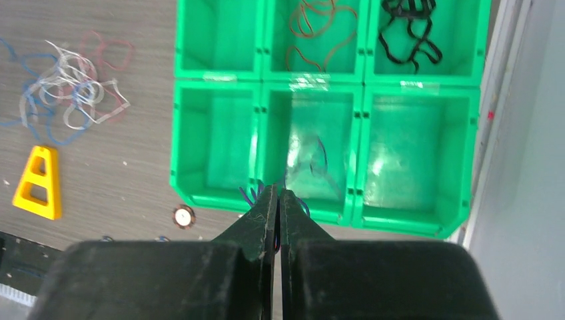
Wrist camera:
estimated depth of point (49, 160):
0.515 m
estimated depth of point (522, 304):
0.297 m
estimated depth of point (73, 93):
0.512 m
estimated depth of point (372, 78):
0.323 m
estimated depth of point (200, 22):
0.408 m
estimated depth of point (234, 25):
0.438 m
